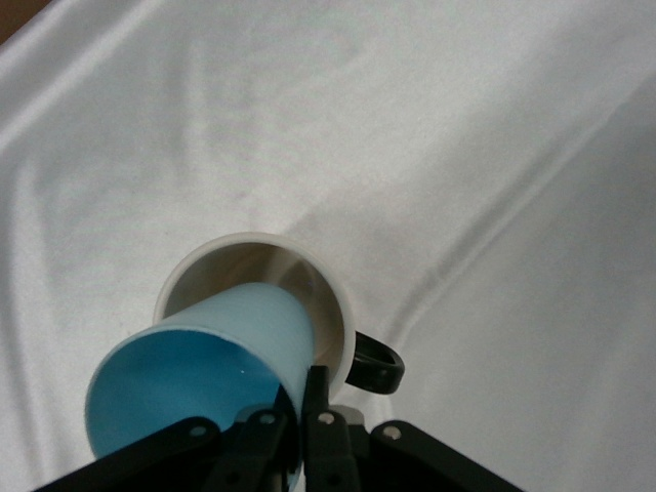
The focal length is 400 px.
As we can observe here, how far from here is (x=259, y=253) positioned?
244 mm

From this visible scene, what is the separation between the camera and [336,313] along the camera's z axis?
233 millimetres

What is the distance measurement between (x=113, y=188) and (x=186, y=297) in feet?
0.415

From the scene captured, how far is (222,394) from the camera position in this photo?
19.3cm

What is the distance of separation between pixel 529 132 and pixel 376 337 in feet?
0.571

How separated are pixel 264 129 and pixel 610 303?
10.27 inches

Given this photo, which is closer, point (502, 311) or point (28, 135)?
point (502, 311)

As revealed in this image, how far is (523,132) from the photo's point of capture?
270 mm

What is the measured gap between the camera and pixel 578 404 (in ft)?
0.846

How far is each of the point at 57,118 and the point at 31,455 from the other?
0.775 feet

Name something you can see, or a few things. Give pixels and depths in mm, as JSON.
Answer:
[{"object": "blue cup", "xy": [205, 379], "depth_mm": 192}, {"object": "cloth", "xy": [461, 154], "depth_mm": 270}]

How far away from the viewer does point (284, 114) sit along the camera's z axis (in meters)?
0.277

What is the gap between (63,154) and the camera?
0.282 metres

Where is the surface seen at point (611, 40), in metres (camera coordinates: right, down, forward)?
(0.192, -0.144, 0.271)

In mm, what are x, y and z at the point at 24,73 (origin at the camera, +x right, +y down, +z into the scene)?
(-217, -125, 279)

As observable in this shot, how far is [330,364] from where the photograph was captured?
0.212m
